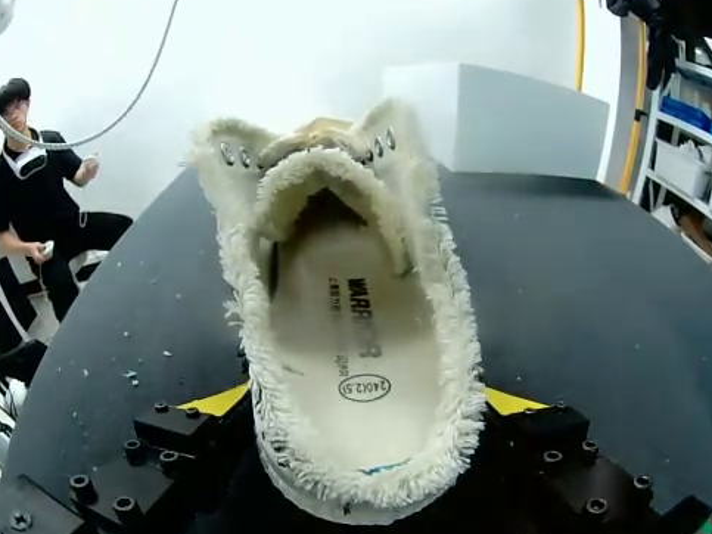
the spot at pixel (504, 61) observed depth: 126.9 cm
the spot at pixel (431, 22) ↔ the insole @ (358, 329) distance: 162.5 cm
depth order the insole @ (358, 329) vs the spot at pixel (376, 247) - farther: the spot at pixel (376, 247)
